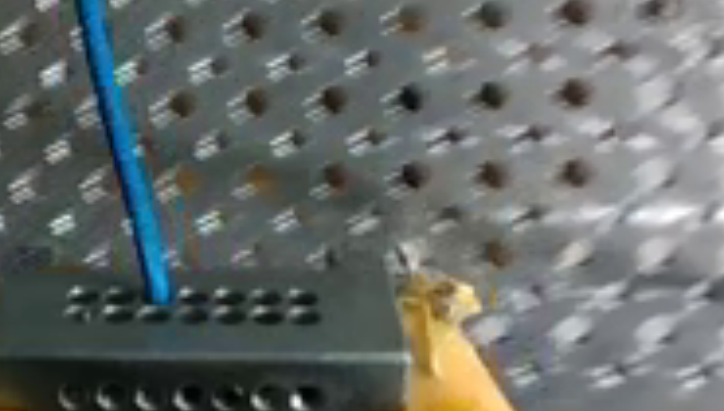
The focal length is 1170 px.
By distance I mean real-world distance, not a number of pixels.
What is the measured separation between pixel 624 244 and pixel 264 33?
10.5 centimetres

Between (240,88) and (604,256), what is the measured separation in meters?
0.101

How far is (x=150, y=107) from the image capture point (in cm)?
30.4

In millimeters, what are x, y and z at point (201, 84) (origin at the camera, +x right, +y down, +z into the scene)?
(-41, -32, 303)

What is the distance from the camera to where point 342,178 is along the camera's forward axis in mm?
306

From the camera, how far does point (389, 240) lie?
0.306m

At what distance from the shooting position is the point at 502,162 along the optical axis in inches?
11.98

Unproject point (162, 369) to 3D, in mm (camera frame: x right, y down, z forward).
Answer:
(-20, 16, 114)

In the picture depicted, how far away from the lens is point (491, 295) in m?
0.307

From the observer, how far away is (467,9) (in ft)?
0.988

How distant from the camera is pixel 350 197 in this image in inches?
12.01

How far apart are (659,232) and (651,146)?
21 millimetres

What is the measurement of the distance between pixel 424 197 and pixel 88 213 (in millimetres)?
88

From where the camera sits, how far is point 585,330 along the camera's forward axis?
30.7 cm
